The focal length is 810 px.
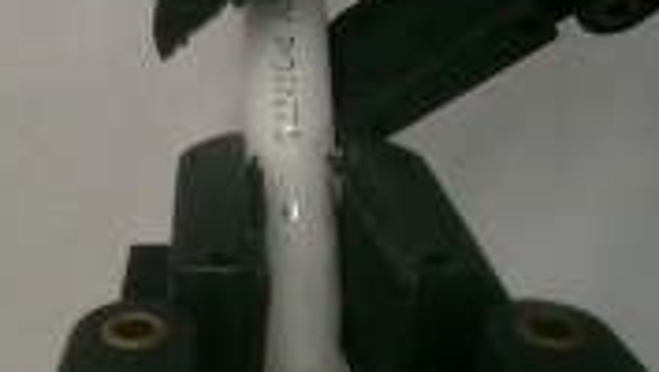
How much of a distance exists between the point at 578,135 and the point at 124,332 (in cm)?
13.9

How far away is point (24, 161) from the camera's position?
6.44 inches

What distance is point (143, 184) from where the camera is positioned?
16.7cm

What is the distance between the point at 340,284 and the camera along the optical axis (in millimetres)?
89

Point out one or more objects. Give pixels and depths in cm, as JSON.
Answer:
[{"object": "white pen", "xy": [288, 83], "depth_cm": 9.3}]

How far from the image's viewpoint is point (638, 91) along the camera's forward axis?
0.191m

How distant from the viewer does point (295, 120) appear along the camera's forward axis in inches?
3.62

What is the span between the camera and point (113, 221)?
0.164 metres

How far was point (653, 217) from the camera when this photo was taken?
18.3cm

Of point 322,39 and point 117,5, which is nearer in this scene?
point 322,39

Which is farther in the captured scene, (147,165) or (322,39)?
(147,165)

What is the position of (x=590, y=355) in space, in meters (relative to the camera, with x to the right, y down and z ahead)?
(0.021, 0.014, 0.069)

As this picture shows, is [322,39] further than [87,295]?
No

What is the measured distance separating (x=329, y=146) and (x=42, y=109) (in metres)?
0.097

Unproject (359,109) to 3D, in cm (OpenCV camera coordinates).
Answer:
(0.4, -1.2, 12.6)

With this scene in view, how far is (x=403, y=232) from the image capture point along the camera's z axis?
7.9cm

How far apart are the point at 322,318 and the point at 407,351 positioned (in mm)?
14
